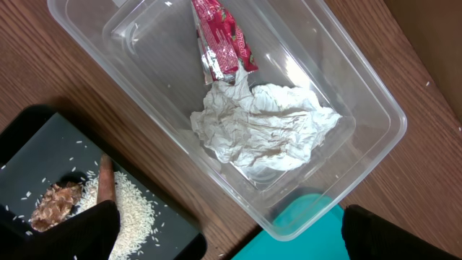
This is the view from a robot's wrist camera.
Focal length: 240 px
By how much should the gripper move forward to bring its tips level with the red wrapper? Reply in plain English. Estimated 21.4 cm.
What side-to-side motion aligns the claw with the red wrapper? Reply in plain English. Best guess: 0.8 cm left.
